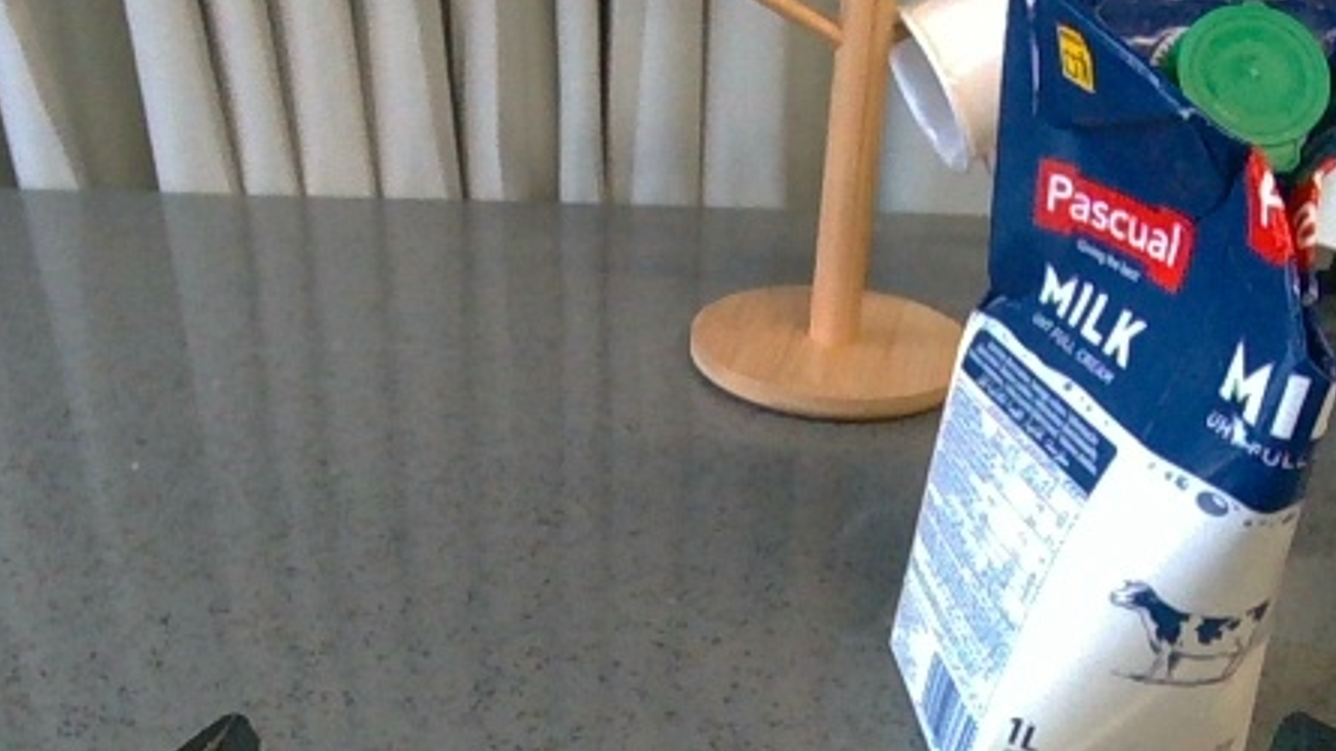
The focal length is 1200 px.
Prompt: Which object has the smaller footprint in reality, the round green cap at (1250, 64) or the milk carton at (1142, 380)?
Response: round green cap

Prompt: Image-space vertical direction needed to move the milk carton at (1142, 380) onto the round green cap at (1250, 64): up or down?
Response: up

